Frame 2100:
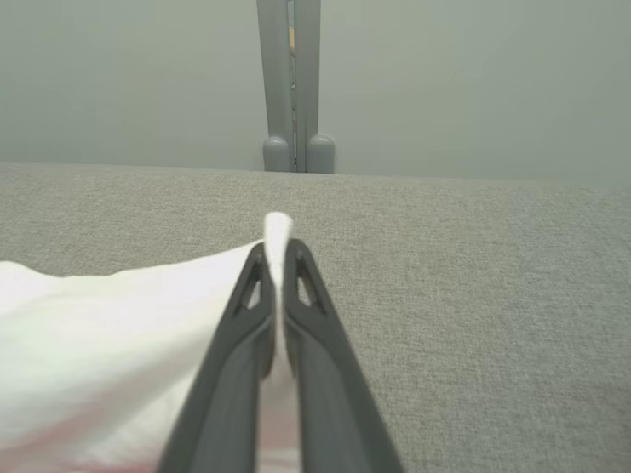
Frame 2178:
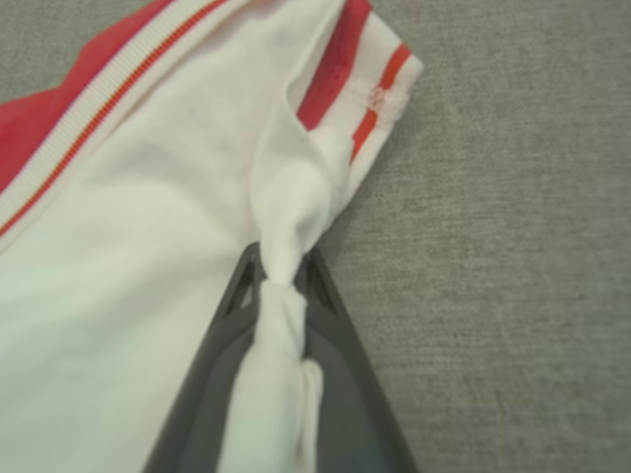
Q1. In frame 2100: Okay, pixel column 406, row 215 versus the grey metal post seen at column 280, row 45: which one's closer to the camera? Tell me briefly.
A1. Should be pixel column 406, row 215.

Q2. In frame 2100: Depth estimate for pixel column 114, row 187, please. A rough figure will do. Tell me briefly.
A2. Pixel column 114, row 187 sits about 32 centimetres away.

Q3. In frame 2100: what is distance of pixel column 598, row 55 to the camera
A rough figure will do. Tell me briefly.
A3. Estimated at 52 centimetres.

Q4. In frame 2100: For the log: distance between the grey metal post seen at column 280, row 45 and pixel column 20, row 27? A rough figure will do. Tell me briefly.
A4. Just about 36 centimetres.

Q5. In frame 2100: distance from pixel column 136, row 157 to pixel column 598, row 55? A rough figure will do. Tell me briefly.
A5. About 64 centimetres.

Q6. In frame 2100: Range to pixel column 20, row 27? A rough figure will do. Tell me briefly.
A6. Estimated at 51 centimetres.

